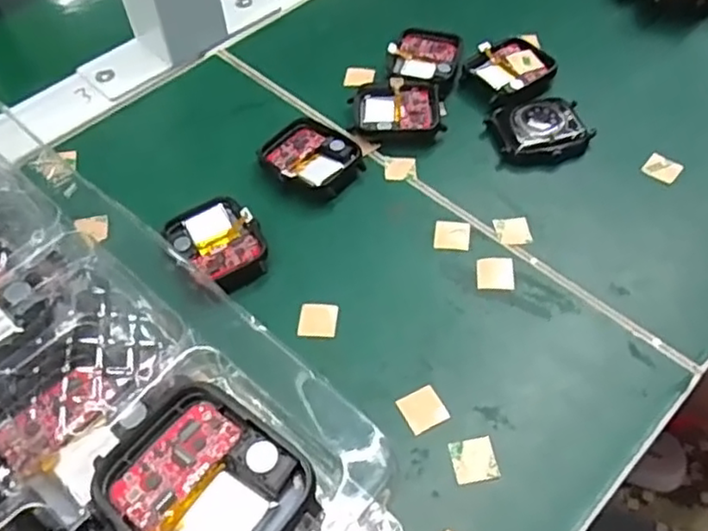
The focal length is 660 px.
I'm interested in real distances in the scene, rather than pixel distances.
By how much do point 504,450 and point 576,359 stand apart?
49mm

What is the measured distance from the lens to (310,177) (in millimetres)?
309

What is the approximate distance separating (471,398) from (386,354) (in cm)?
3.7

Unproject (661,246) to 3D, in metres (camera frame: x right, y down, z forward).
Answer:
(0.135, -0.008, 0.290)

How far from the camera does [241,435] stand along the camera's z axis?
0.158m

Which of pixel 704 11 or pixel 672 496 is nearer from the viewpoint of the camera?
pixel 704 11

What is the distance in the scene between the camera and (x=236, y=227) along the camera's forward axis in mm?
298

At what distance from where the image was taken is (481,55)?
1.176ft

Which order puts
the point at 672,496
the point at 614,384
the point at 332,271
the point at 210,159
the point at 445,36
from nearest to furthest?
the point at 614,384
the point at 332,271
the point at 210,159
the point at 445,36
the point at 672,496

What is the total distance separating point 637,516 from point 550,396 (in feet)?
2.675

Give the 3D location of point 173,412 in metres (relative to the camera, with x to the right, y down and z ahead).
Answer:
(-0.044, 0.036, 0.162)

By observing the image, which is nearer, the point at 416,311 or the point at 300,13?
the point at 416,311

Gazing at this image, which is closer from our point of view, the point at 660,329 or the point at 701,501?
the point at 660,329

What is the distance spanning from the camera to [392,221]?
0.304 m

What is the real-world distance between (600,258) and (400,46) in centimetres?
16.4

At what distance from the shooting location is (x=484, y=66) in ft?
1.172

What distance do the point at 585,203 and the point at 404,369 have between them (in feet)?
0.400

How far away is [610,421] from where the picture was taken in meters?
0.244

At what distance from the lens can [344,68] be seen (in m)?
0.371

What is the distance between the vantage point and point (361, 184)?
1.038 ft

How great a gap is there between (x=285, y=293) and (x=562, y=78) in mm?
197

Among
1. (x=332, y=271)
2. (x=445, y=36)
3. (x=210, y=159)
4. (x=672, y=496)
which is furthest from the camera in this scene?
(x=672, y=496)

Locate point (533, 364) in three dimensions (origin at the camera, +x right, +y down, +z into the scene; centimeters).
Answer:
(7.0, 3.9, 26.0)
